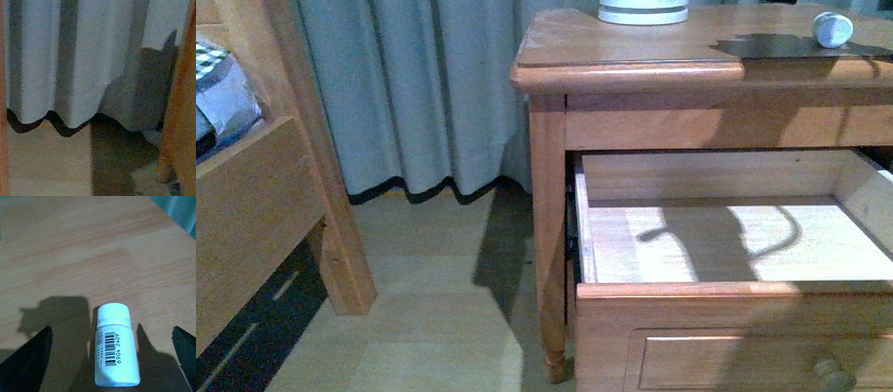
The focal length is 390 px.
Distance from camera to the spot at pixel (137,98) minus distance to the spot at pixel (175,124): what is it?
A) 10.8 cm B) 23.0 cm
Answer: B
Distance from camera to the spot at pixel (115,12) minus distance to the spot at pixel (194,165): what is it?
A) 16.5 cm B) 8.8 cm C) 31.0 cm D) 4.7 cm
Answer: C
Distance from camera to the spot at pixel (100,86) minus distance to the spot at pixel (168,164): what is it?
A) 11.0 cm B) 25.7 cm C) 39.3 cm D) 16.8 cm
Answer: D
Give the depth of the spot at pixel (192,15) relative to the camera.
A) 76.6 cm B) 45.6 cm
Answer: A
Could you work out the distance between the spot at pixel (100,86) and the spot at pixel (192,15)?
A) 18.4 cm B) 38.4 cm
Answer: B
